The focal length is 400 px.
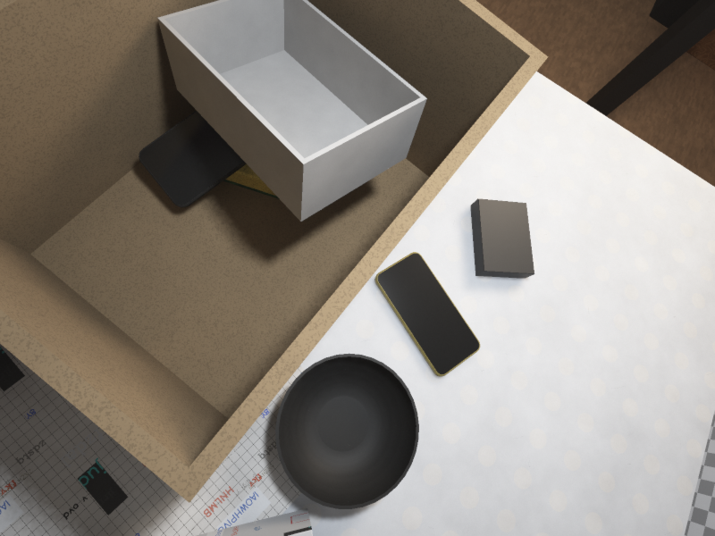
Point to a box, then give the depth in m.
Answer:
(501, 238), 0.507 m

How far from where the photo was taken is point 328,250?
481 mm

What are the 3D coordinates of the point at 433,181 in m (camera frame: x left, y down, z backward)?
(-0.052, -0.060, -0.280)

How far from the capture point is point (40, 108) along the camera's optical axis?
1.055ft

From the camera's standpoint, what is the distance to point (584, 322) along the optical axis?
1.718 ft

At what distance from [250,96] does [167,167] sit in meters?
0.118

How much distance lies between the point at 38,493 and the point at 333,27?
1.689 ft

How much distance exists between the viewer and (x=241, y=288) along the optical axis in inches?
17.75

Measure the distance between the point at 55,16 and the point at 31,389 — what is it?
1.086 ft

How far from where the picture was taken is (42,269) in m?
0.394

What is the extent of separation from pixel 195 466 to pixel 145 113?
366mm

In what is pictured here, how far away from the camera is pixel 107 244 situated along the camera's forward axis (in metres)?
0.437

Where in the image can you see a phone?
(427, 314)

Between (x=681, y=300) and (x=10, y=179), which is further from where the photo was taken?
(x=681, y=300)

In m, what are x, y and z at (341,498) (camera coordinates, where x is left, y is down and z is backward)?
(0.015, 0.221, -0.388)

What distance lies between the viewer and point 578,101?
2.046 feet

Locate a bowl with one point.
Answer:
[347, 431]

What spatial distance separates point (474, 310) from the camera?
500 mm

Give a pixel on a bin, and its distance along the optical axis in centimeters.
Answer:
[293, 95], 43.0 centimeters

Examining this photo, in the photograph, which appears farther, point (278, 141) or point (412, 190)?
point (412, 190)

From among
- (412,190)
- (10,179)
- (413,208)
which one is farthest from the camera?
(412,190)
